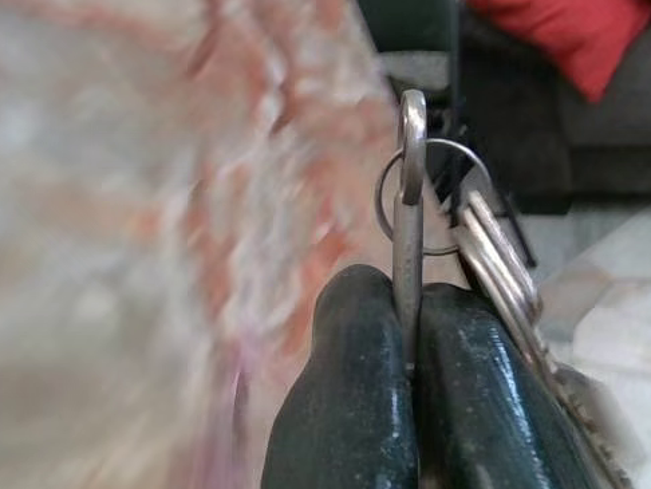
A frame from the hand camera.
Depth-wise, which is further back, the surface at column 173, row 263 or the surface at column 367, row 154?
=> the surface at column 367, row 154
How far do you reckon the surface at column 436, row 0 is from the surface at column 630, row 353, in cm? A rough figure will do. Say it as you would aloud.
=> seventy-two centimetres
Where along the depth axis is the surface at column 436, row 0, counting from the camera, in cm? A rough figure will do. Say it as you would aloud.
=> eighty-eight centimetres
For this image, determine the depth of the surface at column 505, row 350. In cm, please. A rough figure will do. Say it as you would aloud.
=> seven centimetres
